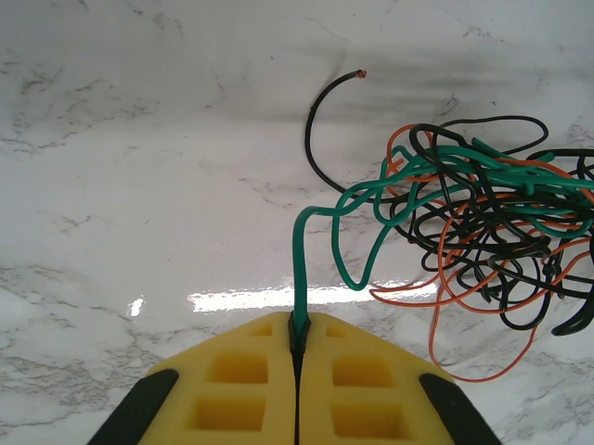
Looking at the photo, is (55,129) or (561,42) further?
(561,42)

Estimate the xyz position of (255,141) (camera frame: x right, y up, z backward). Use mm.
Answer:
(-19, 39, -176)

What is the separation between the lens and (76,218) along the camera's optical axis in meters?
0.169

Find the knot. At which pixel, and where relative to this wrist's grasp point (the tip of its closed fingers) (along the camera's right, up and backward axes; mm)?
(483, 223), offset (89, 29, -77)

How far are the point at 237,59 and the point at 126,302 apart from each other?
5.18 inches

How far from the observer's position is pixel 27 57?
0.489 feet

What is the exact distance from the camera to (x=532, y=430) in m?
0.271

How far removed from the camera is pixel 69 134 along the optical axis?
0.159m

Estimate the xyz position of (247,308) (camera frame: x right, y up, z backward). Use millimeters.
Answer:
(-26, -47, -198)

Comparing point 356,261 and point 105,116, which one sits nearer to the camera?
point 105,116

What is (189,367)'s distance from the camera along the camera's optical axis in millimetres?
66

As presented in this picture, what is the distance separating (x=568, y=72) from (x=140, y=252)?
0.824 ft

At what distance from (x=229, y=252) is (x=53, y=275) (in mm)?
85

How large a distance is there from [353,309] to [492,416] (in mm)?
149

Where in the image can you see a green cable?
(302, 264)

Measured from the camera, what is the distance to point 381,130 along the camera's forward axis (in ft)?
0.616

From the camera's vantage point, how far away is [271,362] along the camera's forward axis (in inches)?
2.67

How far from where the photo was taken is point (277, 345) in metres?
0.074

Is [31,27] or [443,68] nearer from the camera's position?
[31,27]
